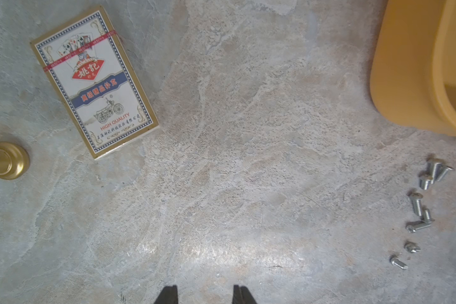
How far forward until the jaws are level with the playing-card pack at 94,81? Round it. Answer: roughly 0.10 m
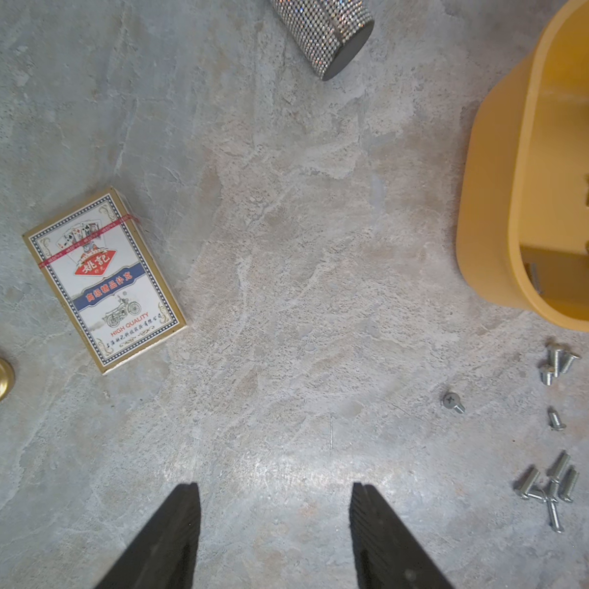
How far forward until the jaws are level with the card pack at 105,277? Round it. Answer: roughly 0.11 m
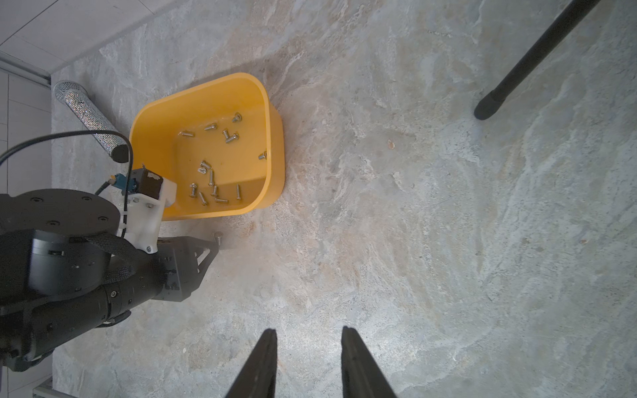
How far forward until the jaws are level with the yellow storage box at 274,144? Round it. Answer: roughly 0.22 m
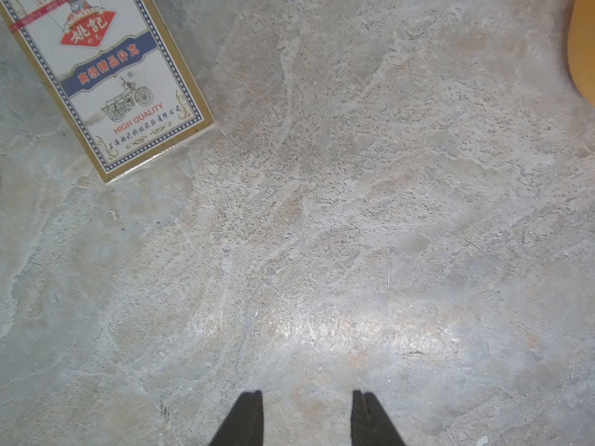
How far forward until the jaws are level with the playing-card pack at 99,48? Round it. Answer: roughly 0.09 m
